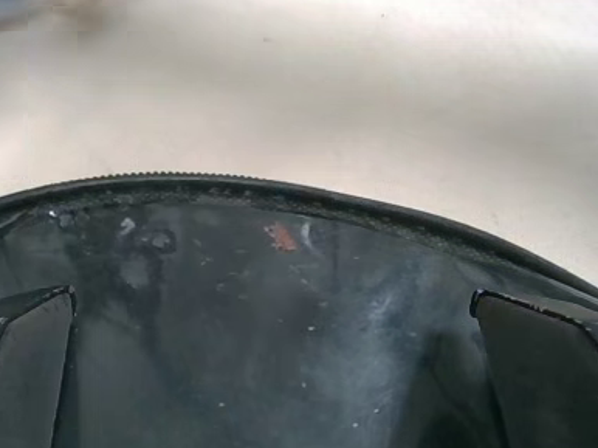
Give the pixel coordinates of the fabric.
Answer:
(242, 286)

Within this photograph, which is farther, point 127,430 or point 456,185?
point 456,185

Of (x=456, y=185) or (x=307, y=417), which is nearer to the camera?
(x=307, y=417)

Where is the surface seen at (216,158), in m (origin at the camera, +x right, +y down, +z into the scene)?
(-0.023, -0.018, 0.170)

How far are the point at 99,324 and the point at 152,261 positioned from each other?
0.017m

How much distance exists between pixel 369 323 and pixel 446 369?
0.051 ft

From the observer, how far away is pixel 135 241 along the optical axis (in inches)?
4.71

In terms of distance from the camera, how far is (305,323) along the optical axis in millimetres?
113

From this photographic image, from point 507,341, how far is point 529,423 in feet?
0.044

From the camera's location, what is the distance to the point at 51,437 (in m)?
0.091

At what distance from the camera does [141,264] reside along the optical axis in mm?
117

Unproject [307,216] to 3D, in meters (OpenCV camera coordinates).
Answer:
(0.001, -0.001, 0.124)

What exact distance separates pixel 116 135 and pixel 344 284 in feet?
0.289

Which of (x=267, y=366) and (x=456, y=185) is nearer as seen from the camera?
(x=267, y=366)

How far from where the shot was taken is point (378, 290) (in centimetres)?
11.7

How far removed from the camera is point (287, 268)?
11.9 centimetres

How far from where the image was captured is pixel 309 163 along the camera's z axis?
174 millimetres

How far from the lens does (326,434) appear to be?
0.099 meters
